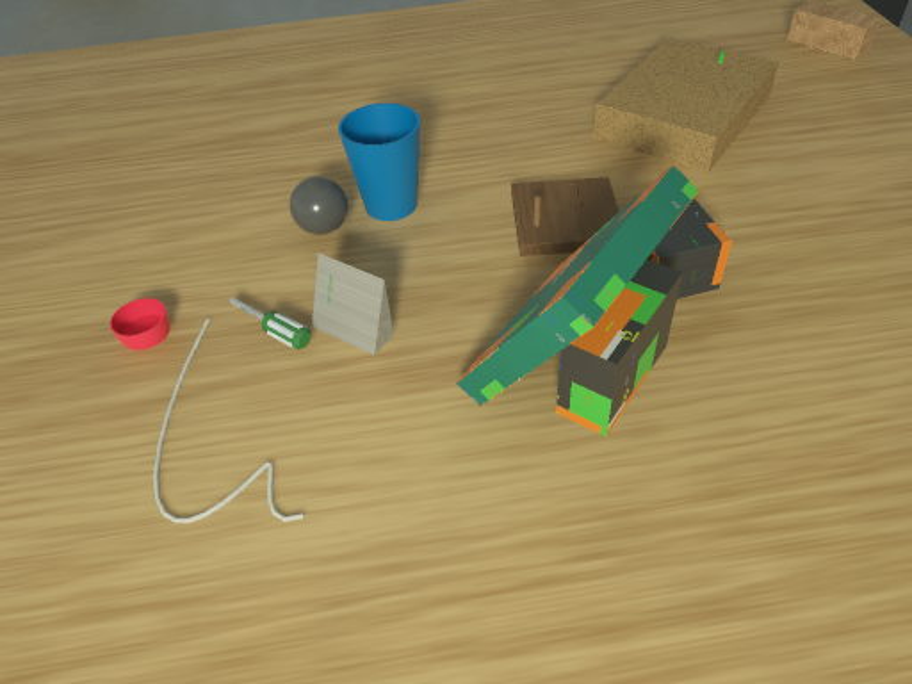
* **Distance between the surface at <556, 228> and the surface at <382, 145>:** 7.1 inches
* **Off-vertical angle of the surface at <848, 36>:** 1°
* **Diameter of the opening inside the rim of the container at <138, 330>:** 1.8 inches
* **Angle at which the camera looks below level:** 47°
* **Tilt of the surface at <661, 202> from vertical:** 57°
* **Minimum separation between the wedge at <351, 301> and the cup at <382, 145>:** 4.7 inches
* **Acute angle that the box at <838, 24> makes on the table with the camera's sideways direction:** 46°
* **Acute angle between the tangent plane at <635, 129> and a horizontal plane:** 90°
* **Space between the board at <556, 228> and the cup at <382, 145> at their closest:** 3.8 inches
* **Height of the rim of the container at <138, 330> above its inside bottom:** 0.7 inches
